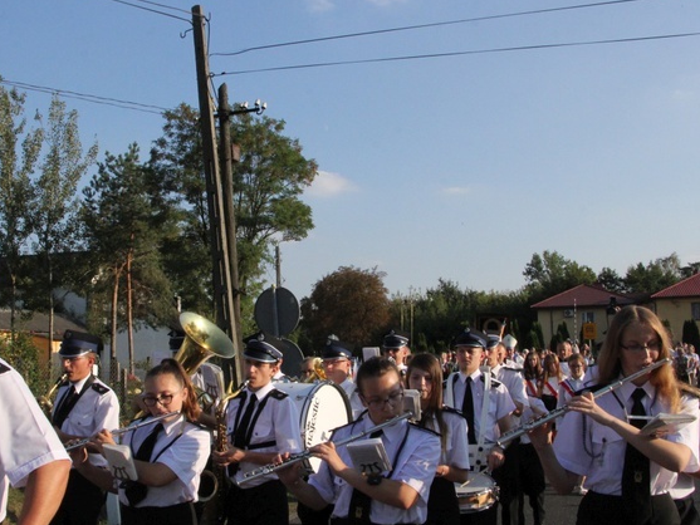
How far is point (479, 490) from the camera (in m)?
6.05
